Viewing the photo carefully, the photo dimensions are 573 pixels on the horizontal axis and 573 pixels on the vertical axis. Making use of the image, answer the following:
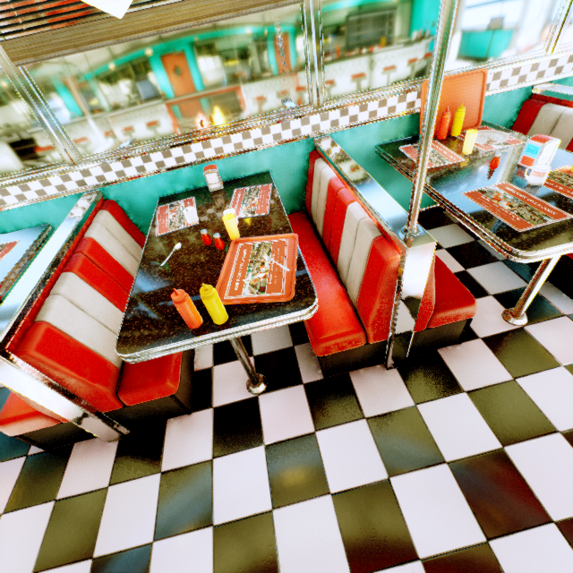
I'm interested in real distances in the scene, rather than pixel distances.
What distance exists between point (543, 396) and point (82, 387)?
8.92 ft

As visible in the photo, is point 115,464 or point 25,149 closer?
point 115,464

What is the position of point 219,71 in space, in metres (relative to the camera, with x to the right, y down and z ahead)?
(-0.48, -1.56, 2.08)

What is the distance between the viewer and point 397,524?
1452 mm

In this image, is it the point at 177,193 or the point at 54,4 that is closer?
the point at 54,4

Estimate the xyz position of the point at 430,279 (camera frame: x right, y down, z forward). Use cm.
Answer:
(77, -4, 153)

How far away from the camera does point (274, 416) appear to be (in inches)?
76.0

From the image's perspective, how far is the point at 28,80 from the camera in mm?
1908

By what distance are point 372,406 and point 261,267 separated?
1.17m

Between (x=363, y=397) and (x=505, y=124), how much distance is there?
287cm

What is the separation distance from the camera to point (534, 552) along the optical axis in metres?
1.31

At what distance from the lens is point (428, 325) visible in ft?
6.10

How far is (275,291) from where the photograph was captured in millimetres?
1460

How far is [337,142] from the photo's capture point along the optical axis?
8.32 ft

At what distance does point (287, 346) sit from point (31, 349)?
1557 millimetres

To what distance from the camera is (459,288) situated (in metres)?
1.87

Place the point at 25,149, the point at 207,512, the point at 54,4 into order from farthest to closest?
1. the point at 25,149
2. the point at 54,4
3. the point at 207,512

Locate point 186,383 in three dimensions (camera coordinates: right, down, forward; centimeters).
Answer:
(-72, 70, 208)

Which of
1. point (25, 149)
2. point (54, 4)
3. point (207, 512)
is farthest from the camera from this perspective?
point (25, 149)

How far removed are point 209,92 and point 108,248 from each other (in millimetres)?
1402

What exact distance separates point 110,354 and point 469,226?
2317 mm

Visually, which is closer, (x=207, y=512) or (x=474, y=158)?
(x=207, y=512)

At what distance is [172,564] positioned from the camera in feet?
4.86
